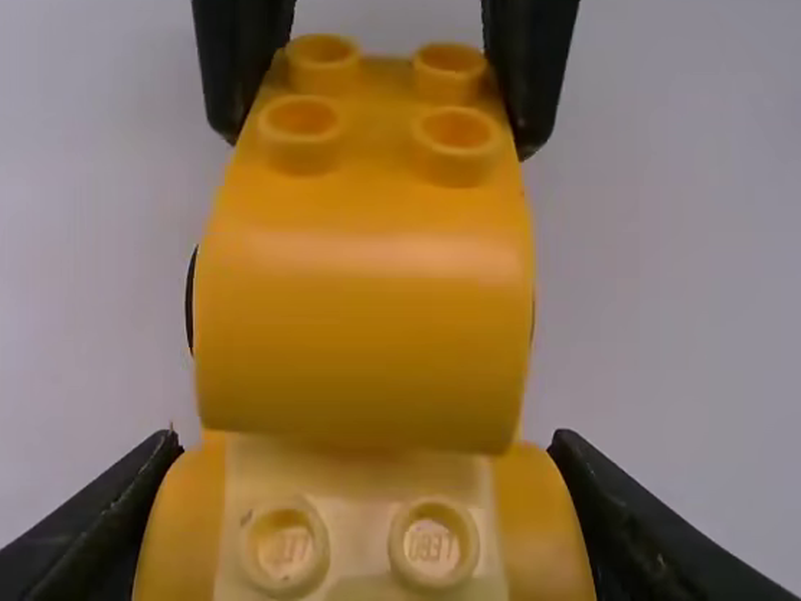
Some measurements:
How far is it from the fingertips to the pale studded block near (362, 544) in centimetres?
Answer: roughly 3.5 cm
